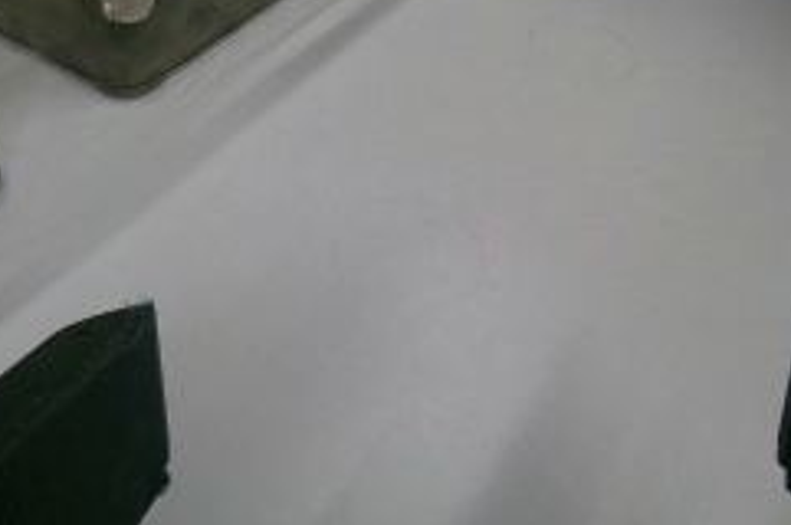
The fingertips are 0.049 meters off the tabletop.
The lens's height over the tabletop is 0.141 meters.
